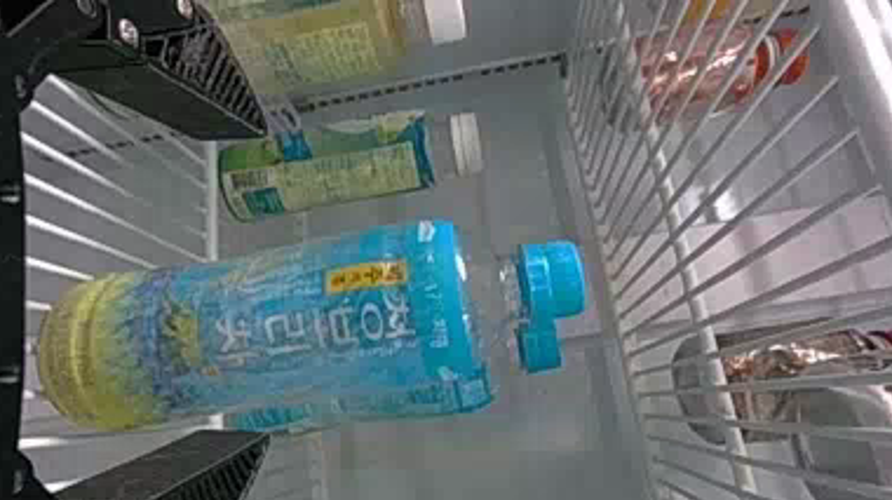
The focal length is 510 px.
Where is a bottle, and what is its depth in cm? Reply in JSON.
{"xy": [362, 315], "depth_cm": 17.6}
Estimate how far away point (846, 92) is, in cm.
13.3
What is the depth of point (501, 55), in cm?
49.1
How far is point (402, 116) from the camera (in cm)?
33.7
